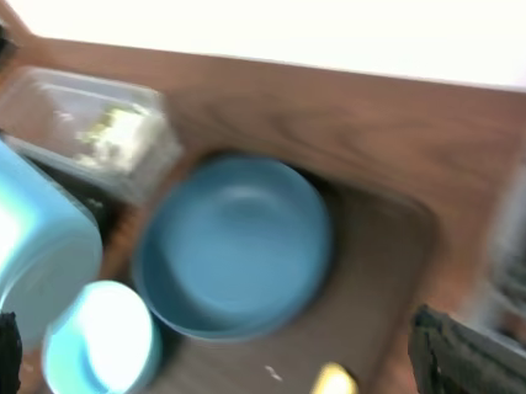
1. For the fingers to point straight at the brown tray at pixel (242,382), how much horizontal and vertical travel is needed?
right by 1.2 inches, down by 9.3 inches
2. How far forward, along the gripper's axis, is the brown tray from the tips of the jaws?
7.7 inches
